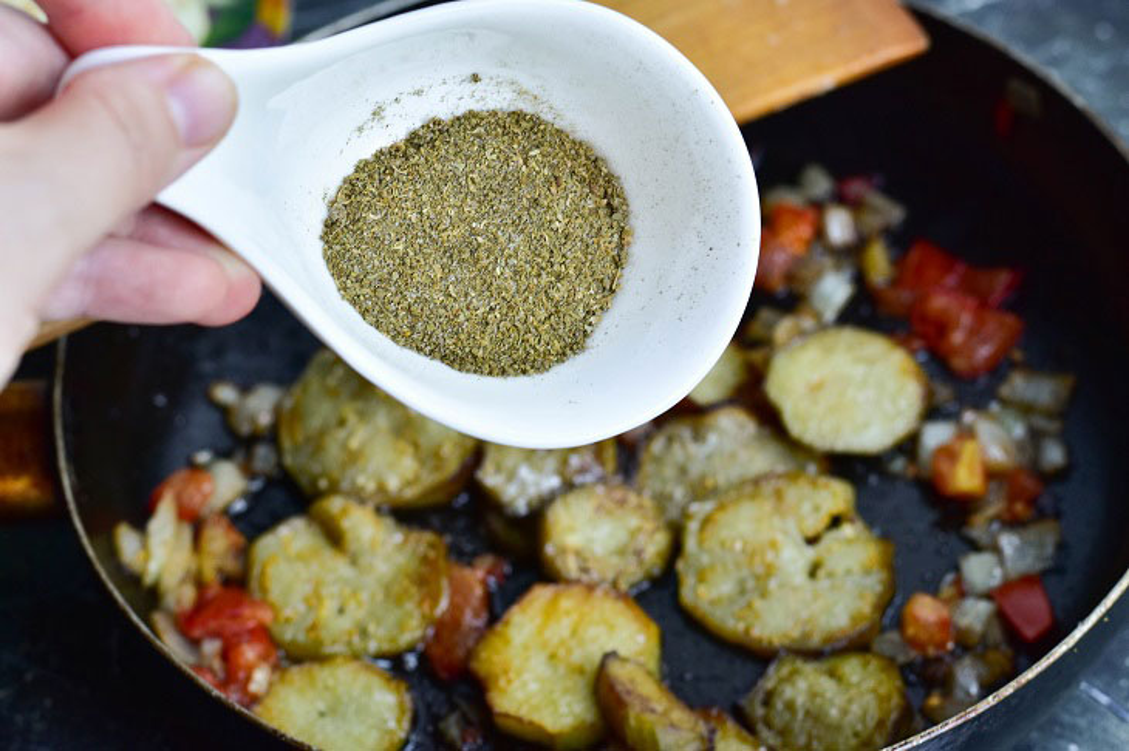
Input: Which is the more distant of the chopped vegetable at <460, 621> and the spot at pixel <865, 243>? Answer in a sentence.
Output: The spot at pixel <865, 243> lies farther out.
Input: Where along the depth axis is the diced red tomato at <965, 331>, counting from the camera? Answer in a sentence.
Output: It's 41.5 centimetres away.
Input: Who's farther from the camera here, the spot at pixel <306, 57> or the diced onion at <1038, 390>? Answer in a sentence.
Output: The farther one is the diced onion at <1038, 390>.
